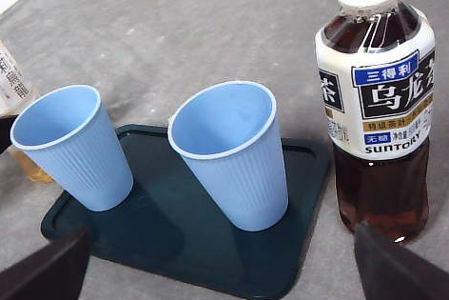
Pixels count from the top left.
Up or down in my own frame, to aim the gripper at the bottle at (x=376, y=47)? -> up
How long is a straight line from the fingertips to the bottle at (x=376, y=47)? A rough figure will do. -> 14 cm
